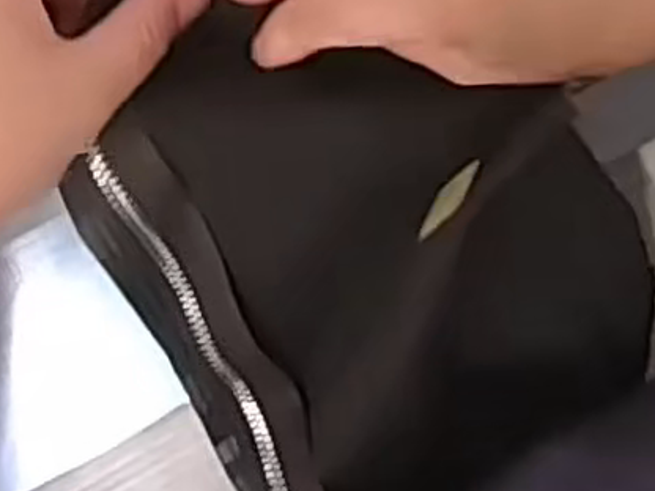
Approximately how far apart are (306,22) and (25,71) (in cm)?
7.2

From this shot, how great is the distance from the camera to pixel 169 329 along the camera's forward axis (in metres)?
0.353

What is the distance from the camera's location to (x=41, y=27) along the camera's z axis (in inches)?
11.58

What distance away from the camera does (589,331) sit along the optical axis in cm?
33.8

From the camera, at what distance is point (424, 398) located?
0.333m

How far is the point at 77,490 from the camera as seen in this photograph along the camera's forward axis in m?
0.389

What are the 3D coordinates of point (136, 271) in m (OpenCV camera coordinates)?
(-0.056, 0.008, 0.336)

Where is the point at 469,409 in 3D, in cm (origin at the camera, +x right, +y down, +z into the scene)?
(4.1, 4.7, 33.5)

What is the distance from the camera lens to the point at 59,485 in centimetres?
38.8

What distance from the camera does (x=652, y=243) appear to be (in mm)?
368

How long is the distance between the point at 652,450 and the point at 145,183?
0.153 meters

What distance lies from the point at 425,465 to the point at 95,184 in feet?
0.405

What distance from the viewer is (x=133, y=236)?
1.085ft

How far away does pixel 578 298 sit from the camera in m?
0.334

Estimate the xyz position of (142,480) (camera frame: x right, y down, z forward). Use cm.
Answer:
(-6.2, 7.9, 39.1)
